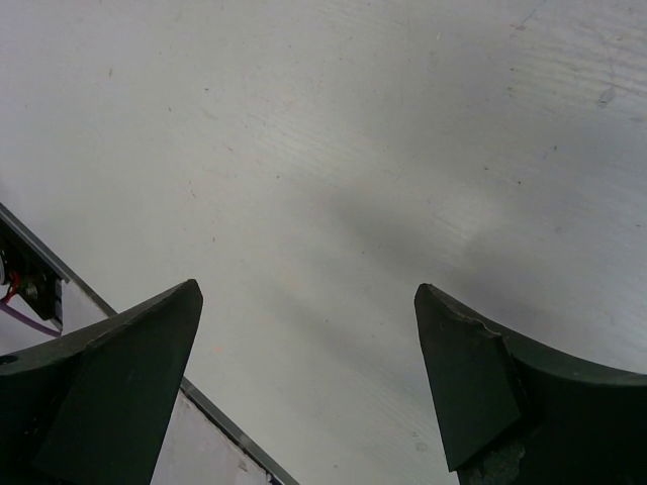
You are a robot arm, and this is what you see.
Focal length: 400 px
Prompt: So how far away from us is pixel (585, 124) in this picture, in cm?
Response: 14.1cm

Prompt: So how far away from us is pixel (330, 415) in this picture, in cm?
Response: 24.6cm

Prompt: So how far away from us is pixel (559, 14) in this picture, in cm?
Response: 13.7cm

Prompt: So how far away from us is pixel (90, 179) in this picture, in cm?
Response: 33.0cm

